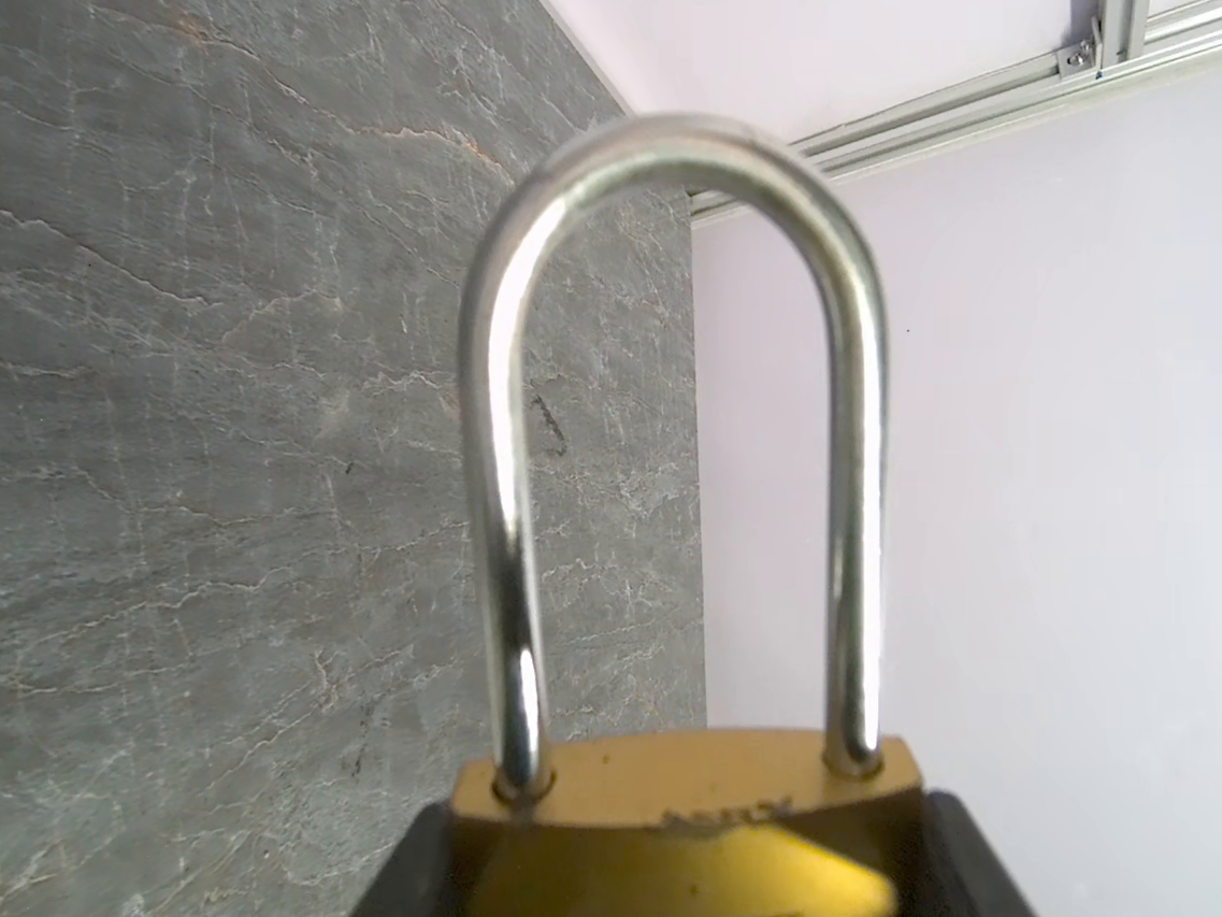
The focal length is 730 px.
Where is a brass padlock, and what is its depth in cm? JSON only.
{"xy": [684, 871], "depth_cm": 7.5}
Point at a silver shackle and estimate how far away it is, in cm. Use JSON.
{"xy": [691, 151], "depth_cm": 7.1}
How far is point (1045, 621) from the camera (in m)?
0.568
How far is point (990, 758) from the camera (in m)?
0.563
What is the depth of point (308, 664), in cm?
28.3
